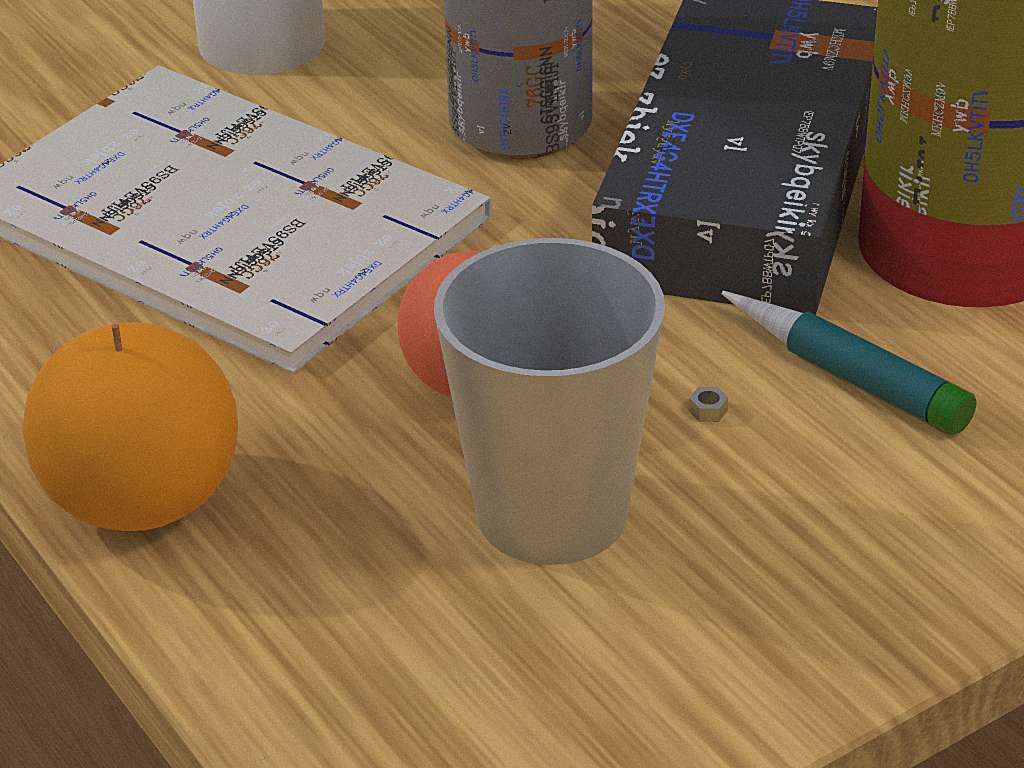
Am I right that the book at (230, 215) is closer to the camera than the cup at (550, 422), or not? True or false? False
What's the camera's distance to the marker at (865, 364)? ~89.2 centimetres
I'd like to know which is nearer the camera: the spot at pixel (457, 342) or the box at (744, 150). The spot at pixel (457, 342)
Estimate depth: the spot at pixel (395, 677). ~78.9 centimetres
